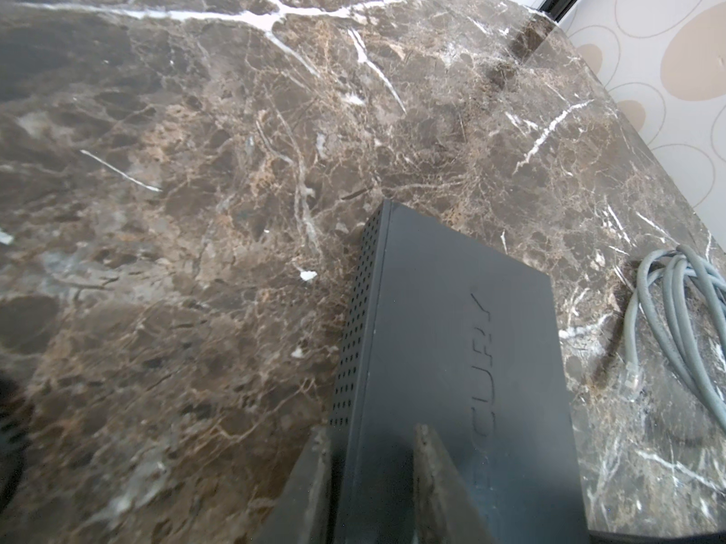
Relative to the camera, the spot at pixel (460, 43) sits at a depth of 28.4 centimetres.
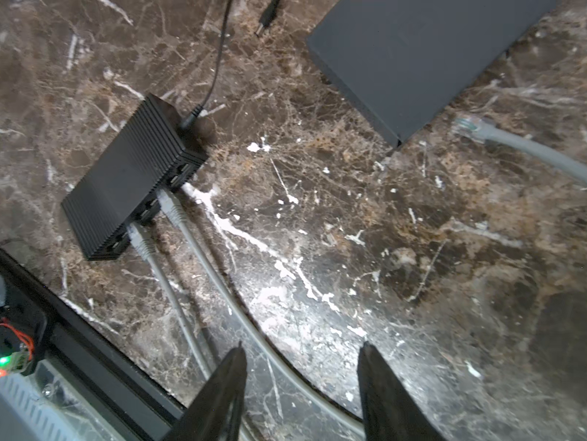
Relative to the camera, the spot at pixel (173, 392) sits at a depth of 22.6 centimetres.
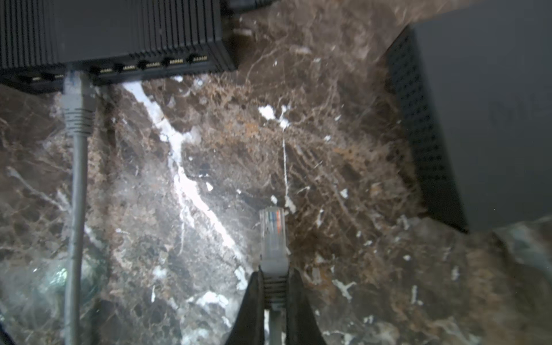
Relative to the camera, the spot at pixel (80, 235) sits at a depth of 11.3 centimetres.
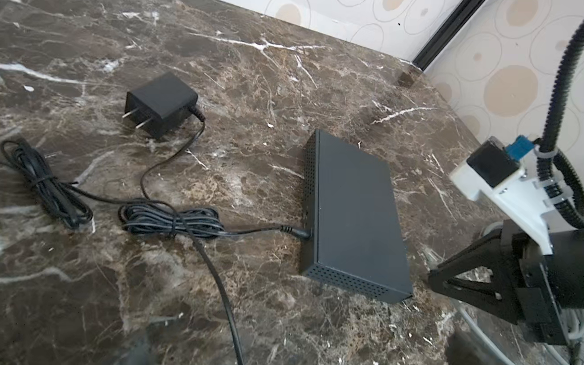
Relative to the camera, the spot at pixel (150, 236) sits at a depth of 21.3 centimetres.
